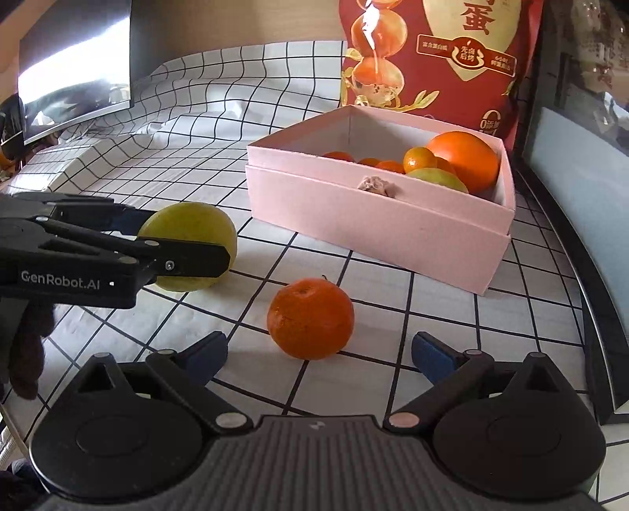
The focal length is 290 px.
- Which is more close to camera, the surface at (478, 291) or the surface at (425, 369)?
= surface at (425, 369)
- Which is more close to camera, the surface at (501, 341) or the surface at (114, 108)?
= surface at (501, 341)
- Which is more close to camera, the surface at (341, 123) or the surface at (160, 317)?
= surface at (160, 317)
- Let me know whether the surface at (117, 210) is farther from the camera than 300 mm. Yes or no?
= No.
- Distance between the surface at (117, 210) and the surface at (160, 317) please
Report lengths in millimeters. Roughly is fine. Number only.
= 76
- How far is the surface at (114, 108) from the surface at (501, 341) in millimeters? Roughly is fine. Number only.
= 660
